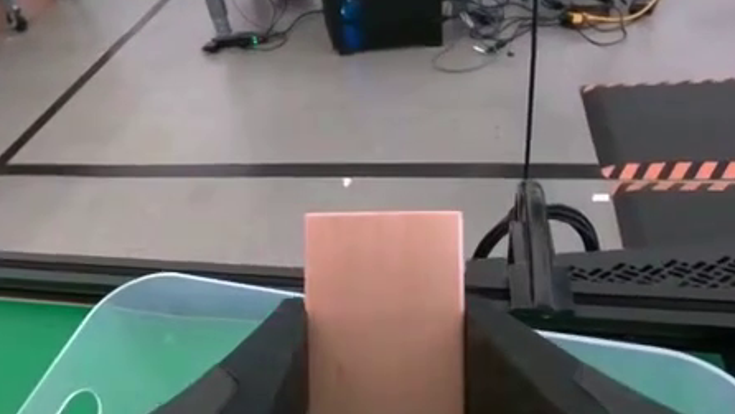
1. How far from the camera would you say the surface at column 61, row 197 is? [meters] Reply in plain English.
It's roughly 1.76m from the lens.
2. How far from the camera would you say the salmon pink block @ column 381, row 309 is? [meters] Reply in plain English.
It's roughly 0.10m from the lens.
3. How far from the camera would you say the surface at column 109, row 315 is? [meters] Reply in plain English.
It's roughly 0.18m from the lens.
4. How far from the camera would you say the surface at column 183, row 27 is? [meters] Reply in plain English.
It's roughly 2.74m from the lens.
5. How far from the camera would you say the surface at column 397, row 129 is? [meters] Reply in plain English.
It's roughly 1.87m from the lens.
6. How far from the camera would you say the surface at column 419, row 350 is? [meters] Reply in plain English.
It's roughly 0.10m from the lens.
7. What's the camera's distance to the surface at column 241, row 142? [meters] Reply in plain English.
Somewhere near 1.91m.
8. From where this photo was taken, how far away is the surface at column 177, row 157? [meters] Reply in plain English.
That's 1.87m.
